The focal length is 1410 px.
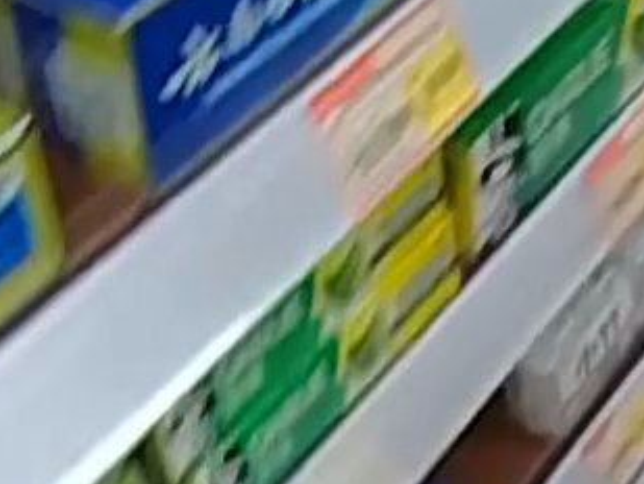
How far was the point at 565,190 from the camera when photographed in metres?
0.599

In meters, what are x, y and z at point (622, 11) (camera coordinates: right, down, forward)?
(0.127, -0.097, 0.593)

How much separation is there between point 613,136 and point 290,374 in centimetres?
21.5

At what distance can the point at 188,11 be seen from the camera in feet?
1.138

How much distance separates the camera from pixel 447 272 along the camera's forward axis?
54.2cm

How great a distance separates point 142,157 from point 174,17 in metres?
0.037

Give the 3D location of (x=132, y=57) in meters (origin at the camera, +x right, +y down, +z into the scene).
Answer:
(-0.046, -0.045, 0.340)

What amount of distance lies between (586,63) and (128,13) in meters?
0.287

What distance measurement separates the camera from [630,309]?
2.435 feet

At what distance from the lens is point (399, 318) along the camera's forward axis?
522mm

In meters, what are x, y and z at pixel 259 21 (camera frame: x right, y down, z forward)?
(-0.017, -0.059, 0.375)

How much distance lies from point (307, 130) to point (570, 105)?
211 mm

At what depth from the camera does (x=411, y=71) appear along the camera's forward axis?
42.7 centimetres

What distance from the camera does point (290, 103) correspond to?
15.48 inches

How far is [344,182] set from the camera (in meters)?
0.411

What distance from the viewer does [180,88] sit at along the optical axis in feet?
1.177
